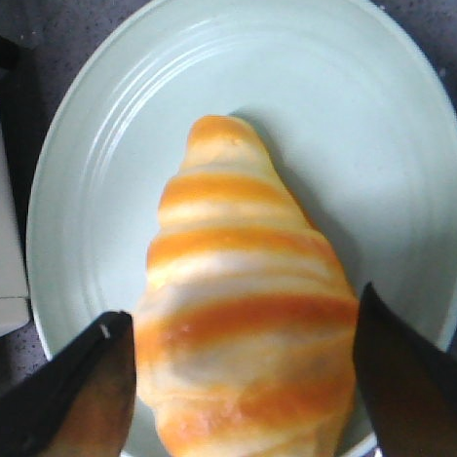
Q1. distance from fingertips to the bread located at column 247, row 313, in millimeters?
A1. about 15 millimeters

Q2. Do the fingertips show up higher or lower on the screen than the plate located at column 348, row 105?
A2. lower

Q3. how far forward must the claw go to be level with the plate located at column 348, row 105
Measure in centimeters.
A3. about 8.4 centimeters

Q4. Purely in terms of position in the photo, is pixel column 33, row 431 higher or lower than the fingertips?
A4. lower

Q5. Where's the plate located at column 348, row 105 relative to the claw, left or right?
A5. right

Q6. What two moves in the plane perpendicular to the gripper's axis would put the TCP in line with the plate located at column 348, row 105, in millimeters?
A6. 40 millimeters right, then 45 millimeters up

